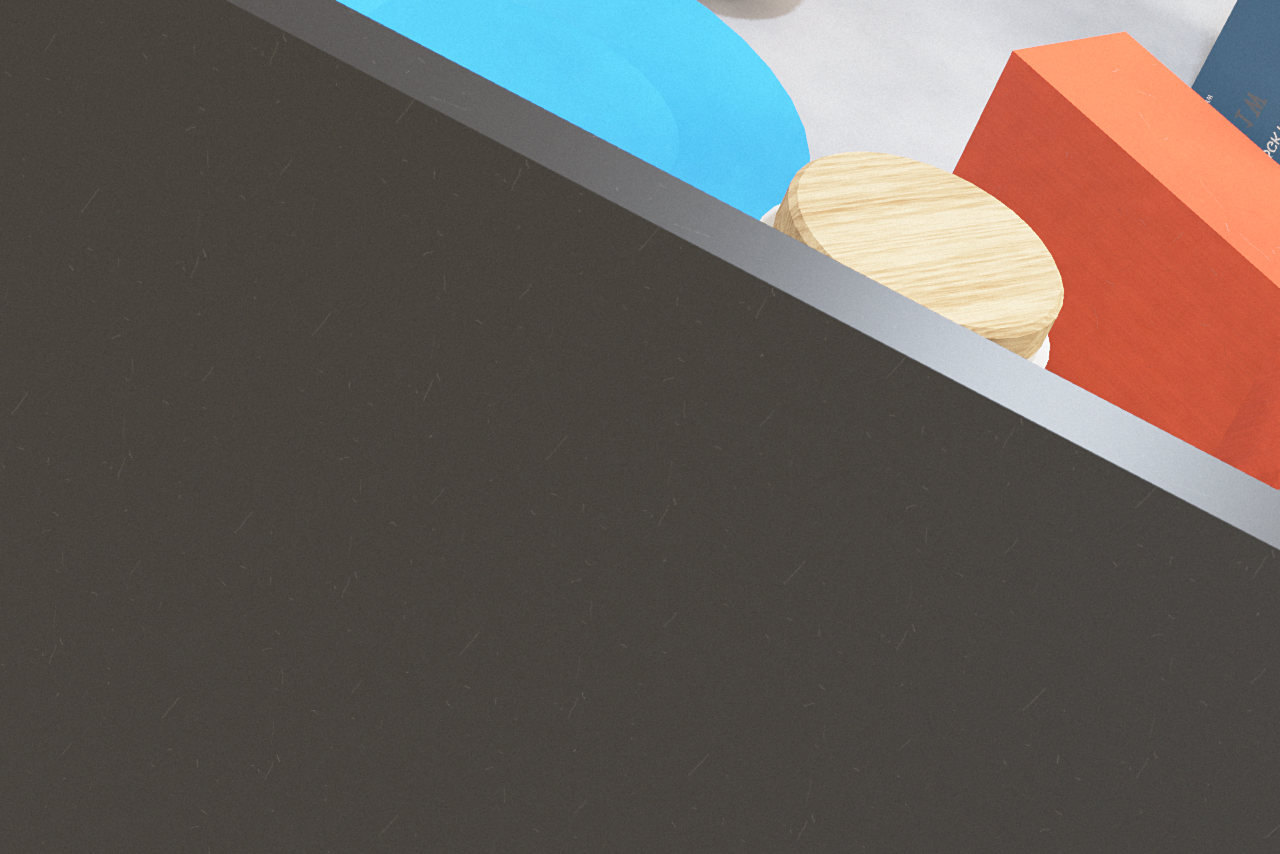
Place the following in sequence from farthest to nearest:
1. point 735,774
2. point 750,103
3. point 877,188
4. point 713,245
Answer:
point 750,103, point 877,188, point 735,774, point 713,245

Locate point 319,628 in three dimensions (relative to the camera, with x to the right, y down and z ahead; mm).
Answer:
(-69, 43, 873)

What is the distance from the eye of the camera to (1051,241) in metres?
1.332

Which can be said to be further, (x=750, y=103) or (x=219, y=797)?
(x=750, y=103)

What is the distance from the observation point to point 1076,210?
1.322 m

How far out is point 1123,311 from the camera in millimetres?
1315

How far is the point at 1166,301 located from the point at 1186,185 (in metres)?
0.038

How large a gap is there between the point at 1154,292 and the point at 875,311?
0.516 metres

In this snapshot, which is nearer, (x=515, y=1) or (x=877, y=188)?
(x=877, y=188)

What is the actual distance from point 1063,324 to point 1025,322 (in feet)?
0.761

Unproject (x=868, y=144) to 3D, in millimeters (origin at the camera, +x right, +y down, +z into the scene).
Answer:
(81, -100, 1435)

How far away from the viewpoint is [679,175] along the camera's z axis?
136.1 cm

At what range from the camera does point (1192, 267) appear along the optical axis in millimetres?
1292

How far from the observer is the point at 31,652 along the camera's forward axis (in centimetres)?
90.2

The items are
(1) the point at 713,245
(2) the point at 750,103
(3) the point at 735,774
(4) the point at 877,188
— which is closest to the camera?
(1) the point at 713,245

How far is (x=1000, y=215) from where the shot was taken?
114.6 centimetres

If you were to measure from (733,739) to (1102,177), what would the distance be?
1.643 feet

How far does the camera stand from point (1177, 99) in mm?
1344

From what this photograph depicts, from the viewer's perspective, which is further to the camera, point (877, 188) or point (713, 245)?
point (877, 188)

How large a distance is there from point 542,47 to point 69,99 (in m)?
0.578

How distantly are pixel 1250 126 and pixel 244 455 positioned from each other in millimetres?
756

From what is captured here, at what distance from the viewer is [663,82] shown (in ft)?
4.613

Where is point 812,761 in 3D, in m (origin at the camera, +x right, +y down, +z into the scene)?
(0.036, 0.070, 0.847)
